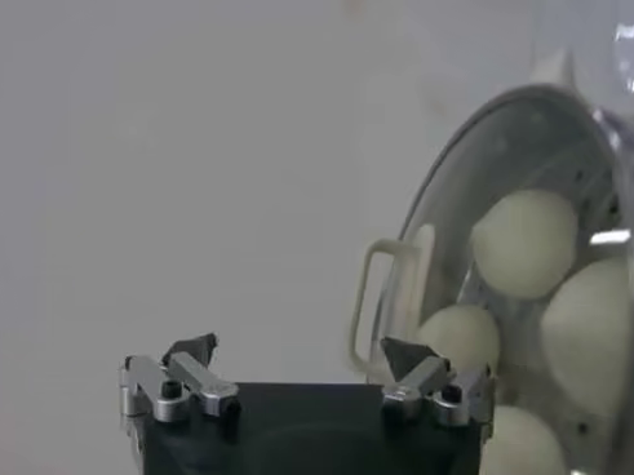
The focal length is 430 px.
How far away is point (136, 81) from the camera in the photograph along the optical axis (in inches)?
23.21

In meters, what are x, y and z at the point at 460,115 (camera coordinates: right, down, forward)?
(0.214, -0.183, 0.657)

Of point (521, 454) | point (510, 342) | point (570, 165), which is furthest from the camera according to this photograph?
point (510, 342)

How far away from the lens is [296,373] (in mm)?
565

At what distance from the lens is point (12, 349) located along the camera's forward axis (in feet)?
1.678

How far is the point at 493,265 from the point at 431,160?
0.351 metres

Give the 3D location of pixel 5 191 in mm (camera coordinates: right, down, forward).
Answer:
(-419, -62, 536)

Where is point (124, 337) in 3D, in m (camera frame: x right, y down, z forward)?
(-0.254, 0.132, 0.540)

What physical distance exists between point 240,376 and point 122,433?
0.543ft

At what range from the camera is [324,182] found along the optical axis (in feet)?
2.017

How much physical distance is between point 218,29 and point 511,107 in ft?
1.611

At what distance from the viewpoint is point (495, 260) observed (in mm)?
309

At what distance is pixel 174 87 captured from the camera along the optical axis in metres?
0.600

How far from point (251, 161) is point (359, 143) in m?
0.161

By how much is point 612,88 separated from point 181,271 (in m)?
0.575

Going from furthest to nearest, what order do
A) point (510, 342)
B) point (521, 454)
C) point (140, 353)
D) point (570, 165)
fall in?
point (140, 353)
point (510, 342)
point (570, 165)
point (521, 454)

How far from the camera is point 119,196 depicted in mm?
563

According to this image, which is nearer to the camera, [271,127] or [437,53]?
[271,127]

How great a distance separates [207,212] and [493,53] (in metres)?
0.507

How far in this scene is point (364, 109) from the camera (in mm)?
637

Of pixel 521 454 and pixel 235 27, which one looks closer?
pixel 521 454

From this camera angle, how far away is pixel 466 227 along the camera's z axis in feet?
1.241

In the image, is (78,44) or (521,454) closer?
(521,454)
